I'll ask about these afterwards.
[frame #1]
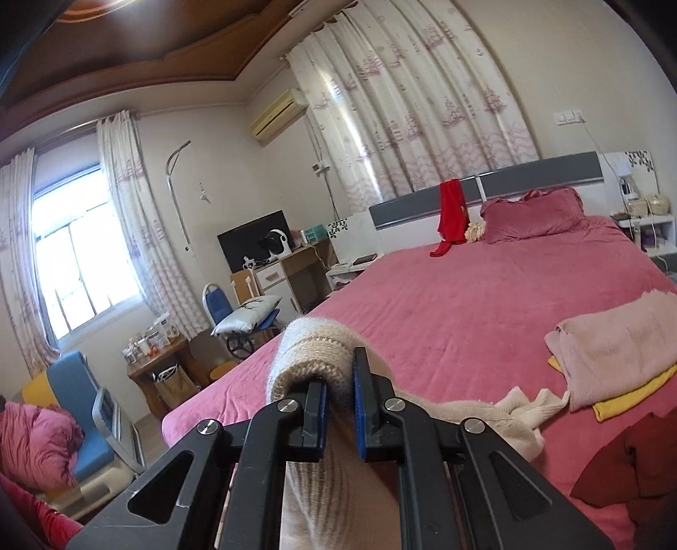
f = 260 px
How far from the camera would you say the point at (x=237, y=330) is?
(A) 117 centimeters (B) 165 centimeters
(B)
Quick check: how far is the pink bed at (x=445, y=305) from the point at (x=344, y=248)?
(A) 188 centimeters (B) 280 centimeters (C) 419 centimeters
(A)
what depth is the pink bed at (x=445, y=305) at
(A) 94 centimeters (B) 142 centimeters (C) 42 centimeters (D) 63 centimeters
(A)
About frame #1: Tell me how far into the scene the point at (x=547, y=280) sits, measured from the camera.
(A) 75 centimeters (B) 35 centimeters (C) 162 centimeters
(A)
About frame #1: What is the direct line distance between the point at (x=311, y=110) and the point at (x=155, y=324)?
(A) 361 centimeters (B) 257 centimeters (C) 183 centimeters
(B)
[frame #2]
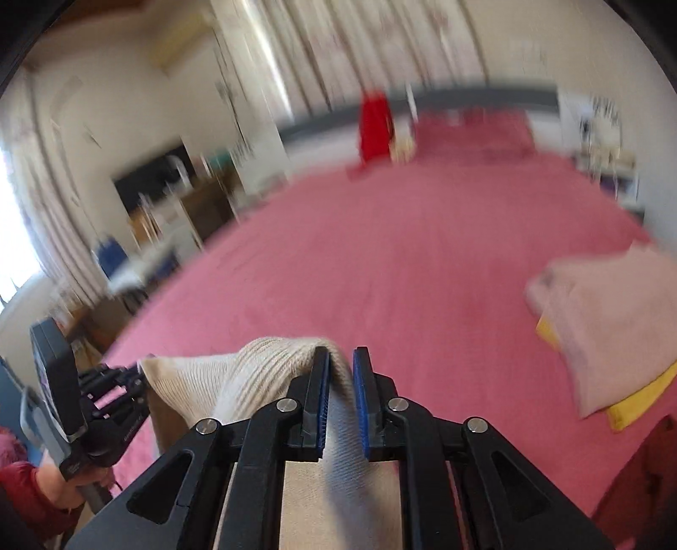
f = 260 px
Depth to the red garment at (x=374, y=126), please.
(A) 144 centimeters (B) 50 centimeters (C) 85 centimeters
(A)
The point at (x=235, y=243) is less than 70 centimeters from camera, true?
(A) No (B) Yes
(A)
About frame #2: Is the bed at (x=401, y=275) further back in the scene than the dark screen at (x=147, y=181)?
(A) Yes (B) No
(B)
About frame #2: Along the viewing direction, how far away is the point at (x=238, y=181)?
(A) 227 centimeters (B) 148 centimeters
(A)
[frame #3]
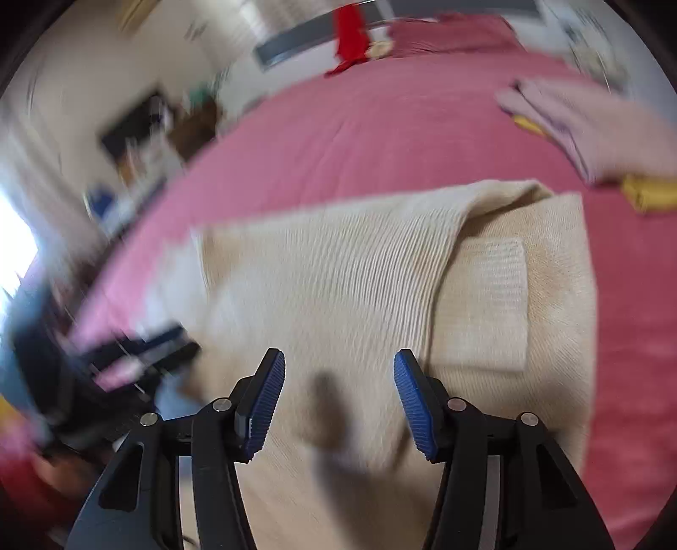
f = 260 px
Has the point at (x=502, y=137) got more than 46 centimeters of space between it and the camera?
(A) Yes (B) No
(B)
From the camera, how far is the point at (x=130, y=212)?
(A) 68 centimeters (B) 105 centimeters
(B)
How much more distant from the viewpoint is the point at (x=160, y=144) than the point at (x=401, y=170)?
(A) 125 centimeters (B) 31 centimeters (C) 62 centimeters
(A)
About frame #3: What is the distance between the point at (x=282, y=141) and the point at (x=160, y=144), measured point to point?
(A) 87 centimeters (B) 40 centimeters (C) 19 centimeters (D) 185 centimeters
(D)
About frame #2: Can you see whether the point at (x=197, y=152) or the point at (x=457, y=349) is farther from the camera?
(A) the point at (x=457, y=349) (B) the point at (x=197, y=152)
(B)
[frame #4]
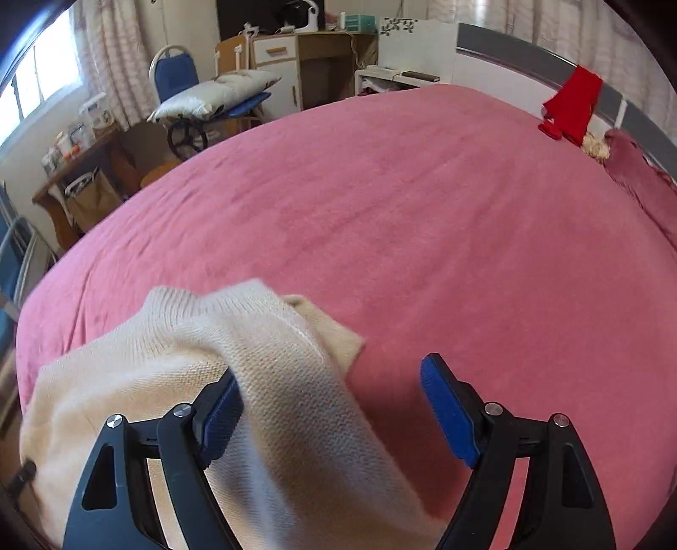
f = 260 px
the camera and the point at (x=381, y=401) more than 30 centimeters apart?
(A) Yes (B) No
(B)
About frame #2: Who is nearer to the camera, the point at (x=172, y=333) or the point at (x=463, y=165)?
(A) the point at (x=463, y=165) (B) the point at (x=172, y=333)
(B)
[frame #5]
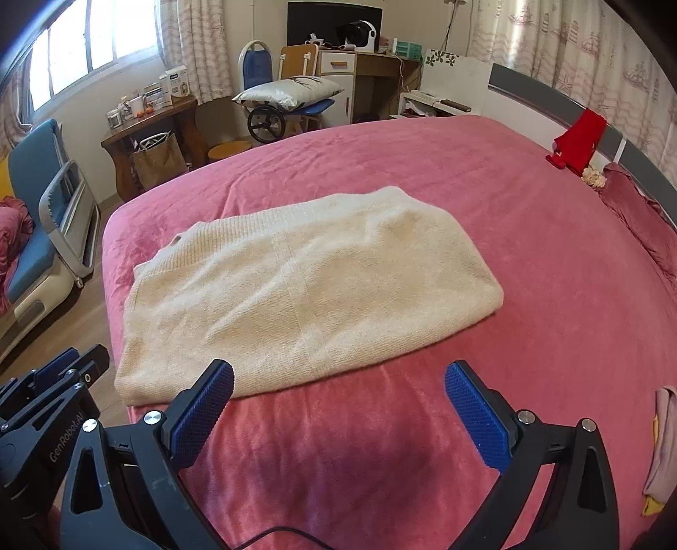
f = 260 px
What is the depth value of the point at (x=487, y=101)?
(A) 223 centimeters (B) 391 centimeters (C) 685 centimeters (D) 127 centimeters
(D)
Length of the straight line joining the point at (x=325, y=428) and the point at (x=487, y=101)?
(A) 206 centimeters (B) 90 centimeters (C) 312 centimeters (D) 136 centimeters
(A)
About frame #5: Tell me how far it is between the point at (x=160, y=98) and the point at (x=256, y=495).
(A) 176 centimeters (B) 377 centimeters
(A)
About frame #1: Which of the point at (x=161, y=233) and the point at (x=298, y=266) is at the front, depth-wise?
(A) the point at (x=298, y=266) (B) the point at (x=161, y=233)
(B)
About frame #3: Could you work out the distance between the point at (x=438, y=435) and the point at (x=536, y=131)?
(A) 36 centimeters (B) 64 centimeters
(A)
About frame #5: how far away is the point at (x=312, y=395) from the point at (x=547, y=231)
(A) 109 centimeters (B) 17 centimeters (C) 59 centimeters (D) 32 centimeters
(C)
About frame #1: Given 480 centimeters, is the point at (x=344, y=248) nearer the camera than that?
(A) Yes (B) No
(A)
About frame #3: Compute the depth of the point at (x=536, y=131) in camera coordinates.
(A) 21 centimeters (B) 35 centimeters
(A)
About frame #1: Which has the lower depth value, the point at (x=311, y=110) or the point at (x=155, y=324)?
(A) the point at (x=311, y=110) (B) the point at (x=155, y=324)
(B)
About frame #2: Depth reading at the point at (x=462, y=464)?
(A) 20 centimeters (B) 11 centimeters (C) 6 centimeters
(C)
